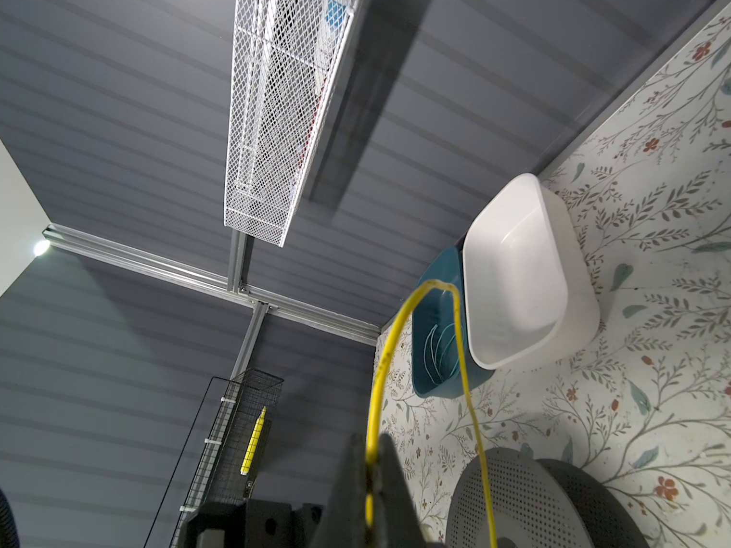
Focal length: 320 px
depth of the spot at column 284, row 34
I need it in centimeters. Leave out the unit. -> 32.1
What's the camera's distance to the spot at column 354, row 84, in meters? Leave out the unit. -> 0.476
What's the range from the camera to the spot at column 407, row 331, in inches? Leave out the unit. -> 32.6
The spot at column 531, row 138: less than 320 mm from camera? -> nope
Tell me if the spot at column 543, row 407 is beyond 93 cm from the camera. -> nope
